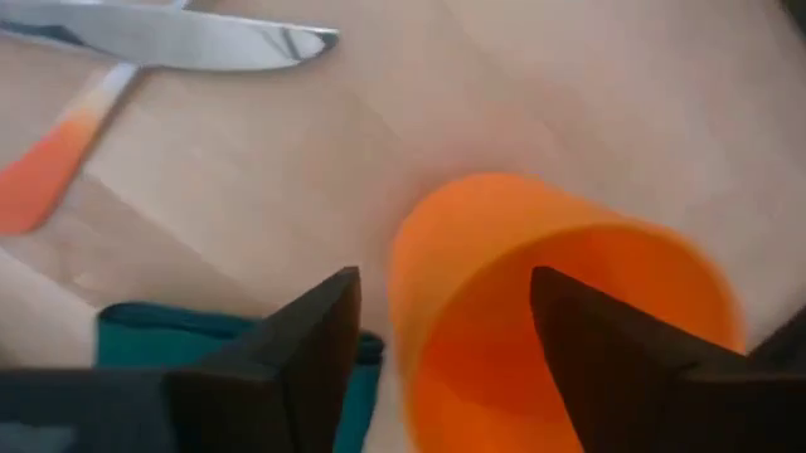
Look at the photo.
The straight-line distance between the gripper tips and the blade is 14 cm.
